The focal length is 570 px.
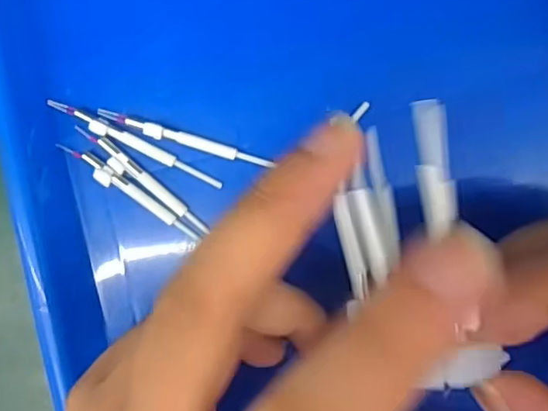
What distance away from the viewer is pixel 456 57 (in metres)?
0.252

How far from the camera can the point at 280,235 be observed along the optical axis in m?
0.134

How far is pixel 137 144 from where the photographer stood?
232mm

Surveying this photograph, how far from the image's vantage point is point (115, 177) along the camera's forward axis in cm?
23.2

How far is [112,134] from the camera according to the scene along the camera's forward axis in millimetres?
230

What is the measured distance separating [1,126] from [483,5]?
19.8 cm

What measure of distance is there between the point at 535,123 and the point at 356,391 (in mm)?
167

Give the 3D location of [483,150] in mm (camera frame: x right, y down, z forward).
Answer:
(80, -24, 254)

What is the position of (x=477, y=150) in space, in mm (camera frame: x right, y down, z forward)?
(78, -24, 254)

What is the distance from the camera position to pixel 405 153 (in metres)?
0.260

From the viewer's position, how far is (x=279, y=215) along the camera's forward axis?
0.439 ft

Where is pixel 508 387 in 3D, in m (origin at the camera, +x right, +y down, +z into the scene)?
(0.057, 0.046, 0.168)

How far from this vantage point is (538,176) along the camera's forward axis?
0.250 m

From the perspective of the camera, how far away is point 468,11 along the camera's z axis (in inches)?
9.76

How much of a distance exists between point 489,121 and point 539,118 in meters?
0.017
